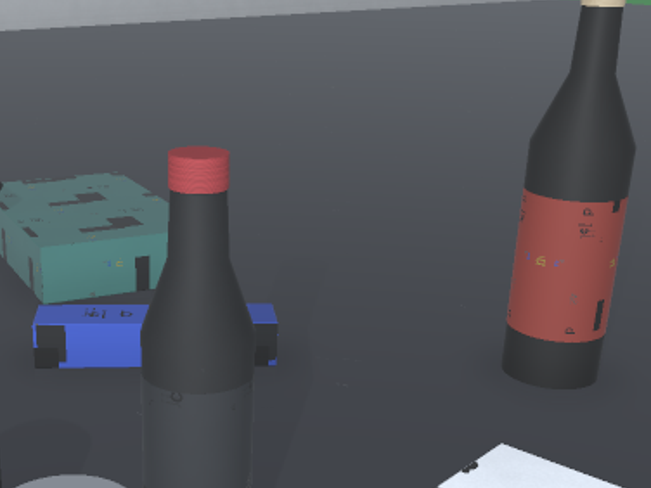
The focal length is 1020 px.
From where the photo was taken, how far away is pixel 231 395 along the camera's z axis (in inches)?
20.08

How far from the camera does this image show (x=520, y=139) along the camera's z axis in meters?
1.807

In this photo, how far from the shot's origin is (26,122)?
181.6 centimetres

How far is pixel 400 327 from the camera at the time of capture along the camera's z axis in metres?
0.923

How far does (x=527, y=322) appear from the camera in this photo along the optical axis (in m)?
0.809

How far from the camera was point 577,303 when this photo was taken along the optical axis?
792 millimetres
